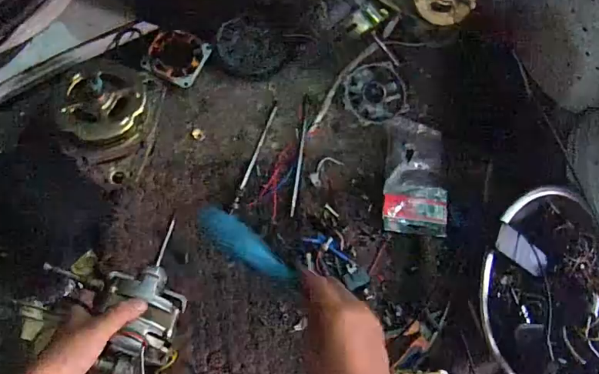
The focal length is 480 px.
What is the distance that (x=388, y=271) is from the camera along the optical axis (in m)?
0.65

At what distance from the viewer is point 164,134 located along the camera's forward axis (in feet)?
2.04

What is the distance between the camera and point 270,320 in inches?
23.47

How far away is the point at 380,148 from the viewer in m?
0.69

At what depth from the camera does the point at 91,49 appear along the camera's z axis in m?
0.58

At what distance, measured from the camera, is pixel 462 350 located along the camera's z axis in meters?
0.67

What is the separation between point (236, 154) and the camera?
24.99 inches

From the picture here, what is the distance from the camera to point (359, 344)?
39.2 cm
